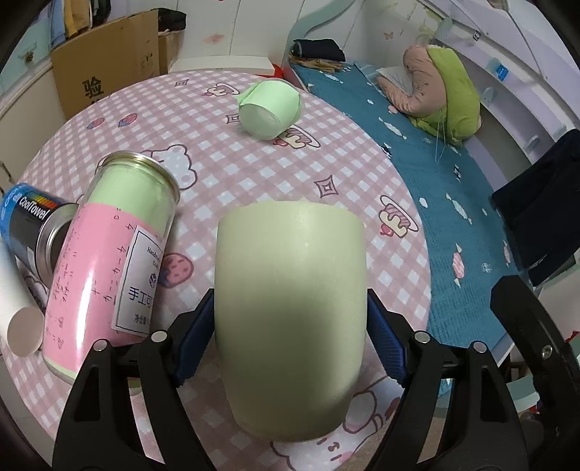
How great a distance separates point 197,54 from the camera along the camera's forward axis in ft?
3.388

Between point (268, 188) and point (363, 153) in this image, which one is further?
point (363, 153)

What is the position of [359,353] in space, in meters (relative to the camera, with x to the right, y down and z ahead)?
(0.033, 0.057, 0.091)

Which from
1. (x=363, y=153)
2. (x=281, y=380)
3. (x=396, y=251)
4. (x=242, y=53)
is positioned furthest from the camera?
(x=242, y=53)

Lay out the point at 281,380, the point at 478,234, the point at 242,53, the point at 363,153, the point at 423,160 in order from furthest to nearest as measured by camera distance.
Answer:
the point at 242,53 > the point at 423,160 > the point at 478,234 > the point at 363,153 > the point at 281,380

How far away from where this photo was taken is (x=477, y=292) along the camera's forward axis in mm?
548

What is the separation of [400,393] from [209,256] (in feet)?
0.616

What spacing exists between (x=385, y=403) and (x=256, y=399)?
11.6cm

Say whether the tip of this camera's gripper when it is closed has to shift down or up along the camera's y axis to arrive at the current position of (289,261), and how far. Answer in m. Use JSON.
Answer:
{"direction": "up", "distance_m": 0.024}

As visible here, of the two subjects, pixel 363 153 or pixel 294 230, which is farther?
pixel 363 153

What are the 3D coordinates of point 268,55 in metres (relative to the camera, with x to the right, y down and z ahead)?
(-0.159, -1.247, 1.193)

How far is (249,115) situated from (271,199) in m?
0.094

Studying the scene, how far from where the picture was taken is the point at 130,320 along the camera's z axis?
0.278 feet

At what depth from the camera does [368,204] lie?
0.216 metres

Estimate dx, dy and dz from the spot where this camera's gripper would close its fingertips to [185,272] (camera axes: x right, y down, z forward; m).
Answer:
(-0.075, -0.006, 0.015)

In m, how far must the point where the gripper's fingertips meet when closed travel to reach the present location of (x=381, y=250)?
0.105

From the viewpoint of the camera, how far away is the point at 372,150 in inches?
10.60

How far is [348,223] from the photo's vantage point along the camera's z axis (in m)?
0.096

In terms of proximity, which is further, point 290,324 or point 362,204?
point 362,204

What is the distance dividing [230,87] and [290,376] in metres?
0.366

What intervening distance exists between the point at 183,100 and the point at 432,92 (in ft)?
4.211

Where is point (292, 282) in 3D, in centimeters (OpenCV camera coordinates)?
(0.1, 1.8, 8.1)

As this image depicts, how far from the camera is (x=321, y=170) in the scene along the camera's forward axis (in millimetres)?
225

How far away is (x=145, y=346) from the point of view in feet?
0.197

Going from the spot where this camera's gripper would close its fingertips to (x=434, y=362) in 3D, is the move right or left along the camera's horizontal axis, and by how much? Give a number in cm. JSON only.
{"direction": "right", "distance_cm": 4.9}

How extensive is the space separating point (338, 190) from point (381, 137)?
0.806 meters

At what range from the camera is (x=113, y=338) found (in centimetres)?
7.1
